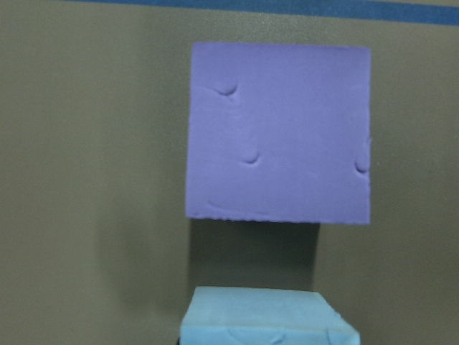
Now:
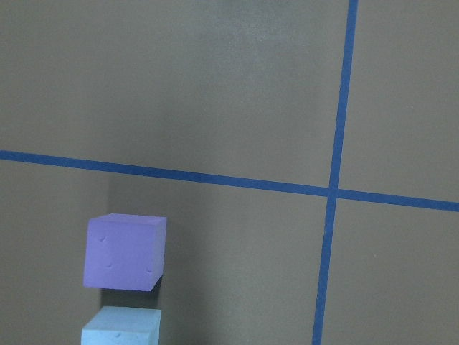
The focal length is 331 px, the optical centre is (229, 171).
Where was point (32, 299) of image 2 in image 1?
[48, 276]
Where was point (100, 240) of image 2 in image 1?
[226, 93]
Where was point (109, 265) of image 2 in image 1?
[252, 159]
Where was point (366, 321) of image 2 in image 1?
out of view
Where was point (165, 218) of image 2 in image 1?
hidden
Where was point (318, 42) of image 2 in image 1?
out of view
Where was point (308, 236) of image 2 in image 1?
out of view
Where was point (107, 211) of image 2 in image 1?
hidden
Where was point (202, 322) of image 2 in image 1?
[409, 313]
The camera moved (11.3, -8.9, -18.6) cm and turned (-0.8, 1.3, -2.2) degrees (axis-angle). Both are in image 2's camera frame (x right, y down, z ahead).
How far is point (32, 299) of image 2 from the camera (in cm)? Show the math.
In image 1: (48, 276)
Lens distortion: small
Corrected for the turn = (48, 276) rotated by (0.8, -1.3, 2.2) degrees = (35, 265)
Parallax in y = 265 - 299 = -34 px
Pixels from centre = 265 - 171 = 94 px
Depth = (focal length * move down - pixels from centre * move ahead) / parallax = (331 * (-8.9) - 94 * (-18.6)) / (-34) = (-2945.9 - (-1748.4)) / (-34) = -1197.5 / (-34) = 35.2 cm
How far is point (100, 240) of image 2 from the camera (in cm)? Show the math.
In image 1: (226, 93)
Lens distortion: small
Corrected for the turn = (226, 93) rotated by (0.8, -1.3, 2.2) degrees = (222, 88)
Parallax in y = 88 - 240 = -152 px
Pixels from centre = 88 - 171 = -83 px
Depth = (focal length * move down - pixels from centre * move ahead) / parallax = (331 * (-8.9) - (-83) * (-18.6)) / (-152) = (-2945.9 - 1543.8) / (-152) = -4489.7 / (-152) = 29.5 cm
